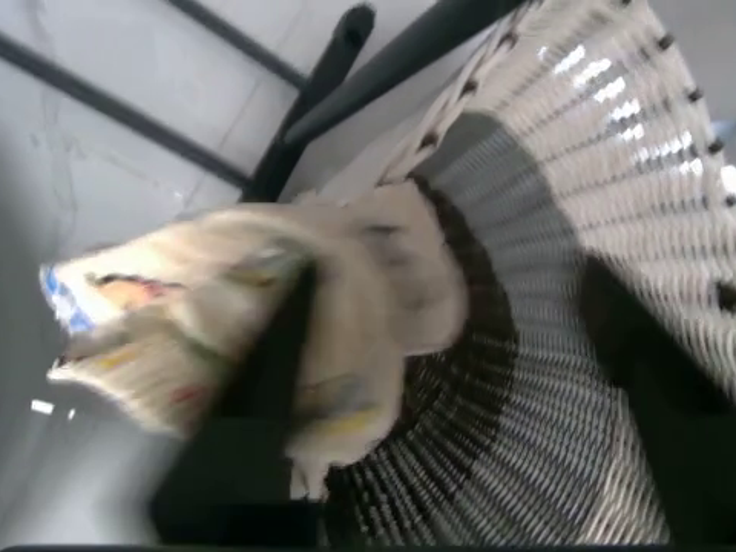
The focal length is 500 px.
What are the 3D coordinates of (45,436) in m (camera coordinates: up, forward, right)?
(-0.170, 0.547, -0.340)

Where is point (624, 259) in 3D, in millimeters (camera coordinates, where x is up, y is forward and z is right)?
(13, 370, 201)

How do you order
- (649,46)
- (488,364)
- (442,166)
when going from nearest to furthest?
(649,46) < (442,166) < (488,364)

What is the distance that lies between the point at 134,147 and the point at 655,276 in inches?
20.71

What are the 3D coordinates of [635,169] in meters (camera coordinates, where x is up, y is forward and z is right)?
(0.074, 0.325, 0.184)

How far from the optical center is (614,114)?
0.312 meters

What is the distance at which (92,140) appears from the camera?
1.768 ft

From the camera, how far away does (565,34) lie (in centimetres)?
28.4

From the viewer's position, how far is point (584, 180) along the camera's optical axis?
0.366m

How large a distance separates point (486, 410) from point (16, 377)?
50.7cm

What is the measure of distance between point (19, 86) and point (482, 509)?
2.092ft

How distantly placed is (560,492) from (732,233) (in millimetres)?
293

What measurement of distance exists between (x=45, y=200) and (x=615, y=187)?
0.541 m

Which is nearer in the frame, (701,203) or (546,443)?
(701,203)

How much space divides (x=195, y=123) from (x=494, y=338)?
423 millimetres

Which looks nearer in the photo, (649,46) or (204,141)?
(649,46)

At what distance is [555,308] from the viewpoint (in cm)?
47.0

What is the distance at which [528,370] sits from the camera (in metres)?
0.532

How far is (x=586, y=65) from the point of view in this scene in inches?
11.65

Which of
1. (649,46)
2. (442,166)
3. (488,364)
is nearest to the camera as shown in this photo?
(649,46)

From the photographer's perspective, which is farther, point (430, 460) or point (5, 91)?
point (430, 460)

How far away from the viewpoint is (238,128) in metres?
0.590

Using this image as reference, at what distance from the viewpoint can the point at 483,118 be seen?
0.381 m
